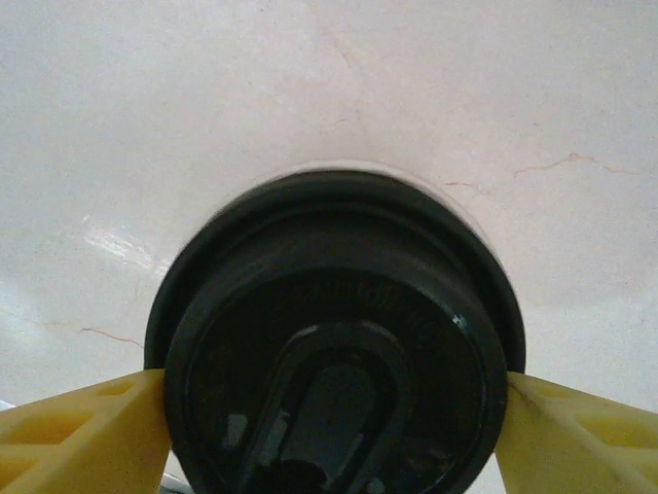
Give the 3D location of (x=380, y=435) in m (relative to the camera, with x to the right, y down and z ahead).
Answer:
(0.011, 0.038, 0.082)

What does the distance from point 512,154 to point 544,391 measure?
14.5 cm

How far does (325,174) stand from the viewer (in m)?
0.087

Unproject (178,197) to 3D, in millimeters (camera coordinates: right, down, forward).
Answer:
(-75, -25, 204)

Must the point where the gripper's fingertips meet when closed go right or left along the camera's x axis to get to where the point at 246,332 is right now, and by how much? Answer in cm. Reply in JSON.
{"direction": "left", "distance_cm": 1.7}

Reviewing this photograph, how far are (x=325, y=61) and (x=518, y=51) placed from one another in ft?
0.295

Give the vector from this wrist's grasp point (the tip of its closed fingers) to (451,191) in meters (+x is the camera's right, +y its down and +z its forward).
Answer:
(0.061, -0.061, 0.106)

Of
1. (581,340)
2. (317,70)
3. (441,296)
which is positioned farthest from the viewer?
(581,340)

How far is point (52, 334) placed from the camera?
0.727ft

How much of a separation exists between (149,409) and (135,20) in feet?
0.600

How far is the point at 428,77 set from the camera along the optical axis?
7.46 inches

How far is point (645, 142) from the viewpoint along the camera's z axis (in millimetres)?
193

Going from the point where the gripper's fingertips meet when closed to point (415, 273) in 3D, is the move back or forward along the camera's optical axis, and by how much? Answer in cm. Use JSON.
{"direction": "back", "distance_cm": 1.8}

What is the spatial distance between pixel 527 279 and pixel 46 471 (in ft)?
0.689

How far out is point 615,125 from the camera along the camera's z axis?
0.192 meters

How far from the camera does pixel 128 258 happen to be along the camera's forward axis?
8.32 inches

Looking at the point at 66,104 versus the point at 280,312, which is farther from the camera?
the point at 66,104

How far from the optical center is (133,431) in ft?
0.247

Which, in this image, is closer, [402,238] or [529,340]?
[402,238]

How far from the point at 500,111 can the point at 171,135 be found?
160 millimetres

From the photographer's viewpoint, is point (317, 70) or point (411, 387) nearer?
point (411, 387)

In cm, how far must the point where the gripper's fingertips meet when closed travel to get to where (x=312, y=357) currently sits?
2.0

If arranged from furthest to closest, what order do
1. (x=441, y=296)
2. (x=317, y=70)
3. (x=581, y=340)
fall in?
1. (x=581, y=340)
2. (x=317, y=70)
3. (x=441, y=296)

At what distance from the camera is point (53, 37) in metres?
0.190

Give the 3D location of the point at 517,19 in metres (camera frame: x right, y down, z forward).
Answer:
(0.087, -0.104, 0.183)

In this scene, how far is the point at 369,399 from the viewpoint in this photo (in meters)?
0.080

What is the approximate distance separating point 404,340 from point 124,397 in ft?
0.179
